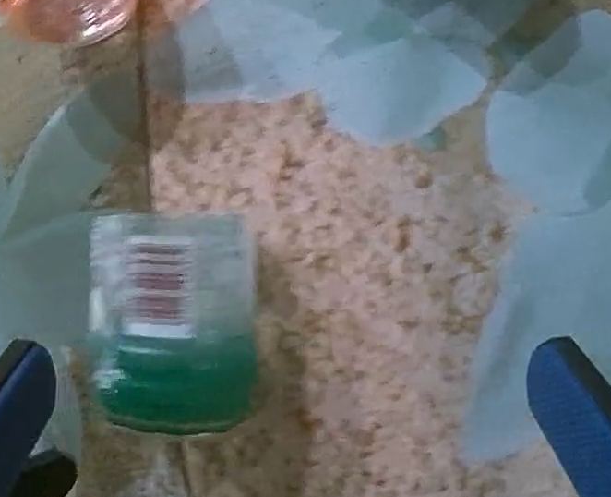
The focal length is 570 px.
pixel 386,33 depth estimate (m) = 0.221
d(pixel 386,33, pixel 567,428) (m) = 0.175
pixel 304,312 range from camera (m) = 0.229
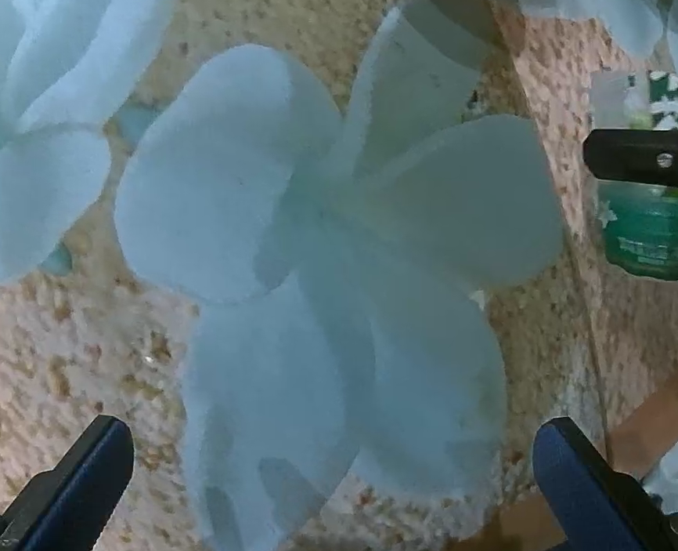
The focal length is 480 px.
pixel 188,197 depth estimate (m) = 0.149
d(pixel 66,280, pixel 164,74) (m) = 0.075
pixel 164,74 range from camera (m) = 0.143
